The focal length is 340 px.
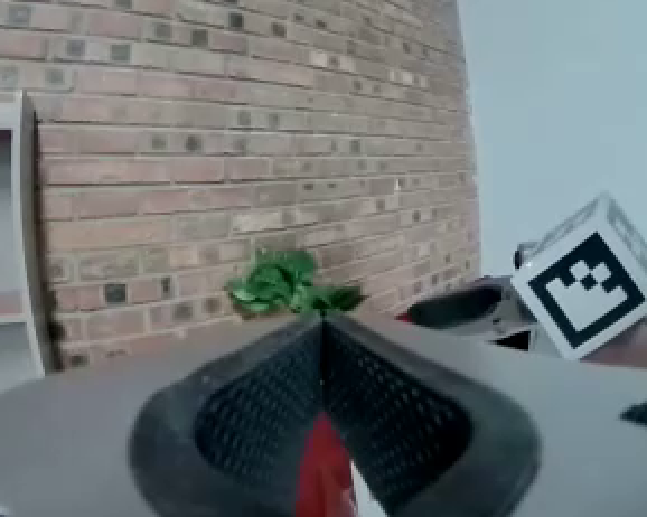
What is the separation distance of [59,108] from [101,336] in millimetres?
444

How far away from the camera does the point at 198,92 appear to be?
62.1 cm

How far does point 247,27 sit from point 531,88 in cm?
108.8

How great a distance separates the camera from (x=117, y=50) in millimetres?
502

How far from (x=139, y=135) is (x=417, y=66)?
37.42 inches

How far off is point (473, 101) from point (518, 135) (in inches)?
9.88

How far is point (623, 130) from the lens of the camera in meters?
0.866

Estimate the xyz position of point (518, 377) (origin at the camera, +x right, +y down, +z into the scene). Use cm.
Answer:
(4.5, 3.0, 7.7)

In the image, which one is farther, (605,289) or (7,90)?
(7,90)

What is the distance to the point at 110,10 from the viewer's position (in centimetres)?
46.9

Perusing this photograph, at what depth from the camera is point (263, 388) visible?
0.093 meters

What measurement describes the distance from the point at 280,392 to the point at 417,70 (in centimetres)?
121.0

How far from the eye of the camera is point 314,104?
0.802 metres

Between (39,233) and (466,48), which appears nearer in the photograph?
(39,233)

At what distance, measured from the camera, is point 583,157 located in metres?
1.001

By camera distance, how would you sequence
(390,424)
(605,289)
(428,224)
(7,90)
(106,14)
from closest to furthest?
1. (390,424)
2. (605,289)
3. (7,90)
4. (106,14)
5. (428,224)

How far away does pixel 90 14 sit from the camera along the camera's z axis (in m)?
0.450

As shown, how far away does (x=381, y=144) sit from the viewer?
0.975 m

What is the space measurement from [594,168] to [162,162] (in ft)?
4.364

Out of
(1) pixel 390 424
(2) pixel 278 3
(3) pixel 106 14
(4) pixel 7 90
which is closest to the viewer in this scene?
(1) pixel 390 424

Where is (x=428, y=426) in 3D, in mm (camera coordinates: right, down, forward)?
(23, 39, 77)

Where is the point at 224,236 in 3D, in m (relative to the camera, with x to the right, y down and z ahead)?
(-0.215, -0.043, 0.730)

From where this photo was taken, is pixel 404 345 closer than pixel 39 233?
Yes
